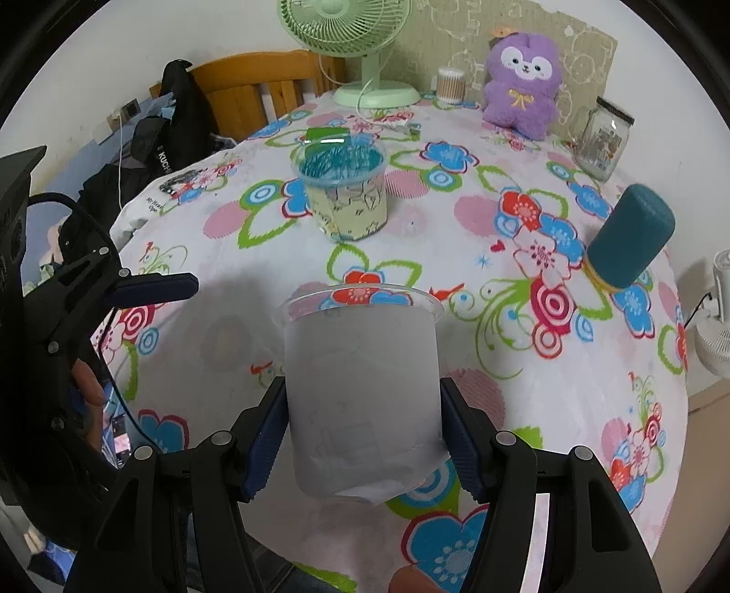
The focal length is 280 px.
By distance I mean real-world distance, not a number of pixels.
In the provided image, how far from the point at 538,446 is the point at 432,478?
0.255 feet

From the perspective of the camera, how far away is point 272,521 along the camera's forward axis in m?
0.134

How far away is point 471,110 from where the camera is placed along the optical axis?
0.414 metres

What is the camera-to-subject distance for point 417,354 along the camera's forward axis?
9.5 cm

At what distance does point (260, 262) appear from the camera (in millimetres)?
236

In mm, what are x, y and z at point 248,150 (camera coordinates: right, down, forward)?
(-176, -248, 356)

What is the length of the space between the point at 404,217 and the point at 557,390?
0.200 meters

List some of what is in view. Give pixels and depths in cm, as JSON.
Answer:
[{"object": "wooden chair", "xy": [256, 91], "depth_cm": 60.3}, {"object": "white paper sleeve", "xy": [363, 392], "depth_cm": 8.7}]

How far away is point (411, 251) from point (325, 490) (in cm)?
19.6

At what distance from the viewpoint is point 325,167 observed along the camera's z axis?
228mm

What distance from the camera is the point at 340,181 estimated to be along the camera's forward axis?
7.01 inches

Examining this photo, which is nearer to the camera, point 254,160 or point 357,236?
point 357,236

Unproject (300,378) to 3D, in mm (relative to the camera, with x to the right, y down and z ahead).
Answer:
(-22, 24, 96)

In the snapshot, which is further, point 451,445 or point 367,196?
point 367,196

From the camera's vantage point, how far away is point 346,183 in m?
0.179

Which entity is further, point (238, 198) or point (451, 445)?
point (238, 198)

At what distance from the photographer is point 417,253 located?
0.231 metres

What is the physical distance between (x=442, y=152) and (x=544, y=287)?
0.224 metres
